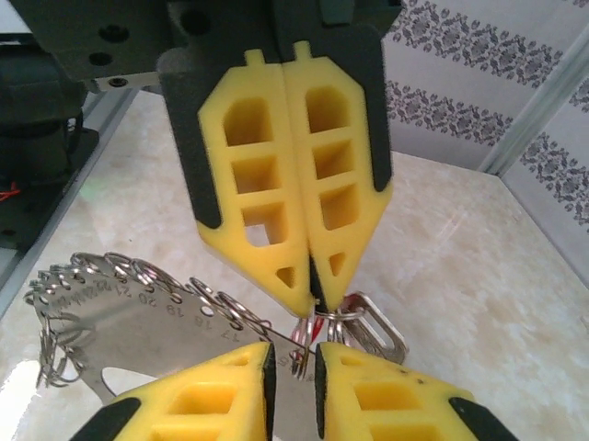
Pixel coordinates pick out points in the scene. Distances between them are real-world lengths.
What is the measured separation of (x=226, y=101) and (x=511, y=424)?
39.8 centimetres

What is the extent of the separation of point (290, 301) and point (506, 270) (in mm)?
521

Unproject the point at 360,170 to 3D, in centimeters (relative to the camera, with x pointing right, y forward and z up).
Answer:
(1.6, 9.1, 1.4)

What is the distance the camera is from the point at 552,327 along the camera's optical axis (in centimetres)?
45.1

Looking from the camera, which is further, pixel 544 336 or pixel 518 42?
pixel 518 42

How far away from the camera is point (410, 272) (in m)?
0.449

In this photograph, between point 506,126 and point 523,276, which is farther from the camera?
point 506,126

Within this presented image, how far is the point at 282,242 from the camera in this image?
3.54 inches

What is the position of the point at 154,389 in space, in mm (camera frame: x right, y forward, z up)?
(-27, 69, -32)

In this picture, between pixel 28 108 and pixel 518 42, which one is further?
pixel 518 42

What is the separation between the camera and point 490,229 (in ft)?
1.914

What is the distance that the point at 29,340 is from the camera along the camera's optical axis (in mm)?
267

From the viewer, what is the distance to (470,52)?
0.637 meters

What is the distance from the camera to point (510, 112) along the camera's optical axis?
0.722 metres

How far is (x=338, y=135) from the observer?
8.7 cm

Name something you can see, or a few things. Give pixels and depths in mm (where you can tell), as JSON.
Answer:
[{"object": "flat metal plate", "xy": [120, 322], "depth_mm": 131}, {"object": "silvery key", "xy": [382, 330]}]

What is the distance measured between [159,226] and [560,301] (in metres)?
0.533

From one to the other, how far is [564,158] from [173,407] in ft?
2.636
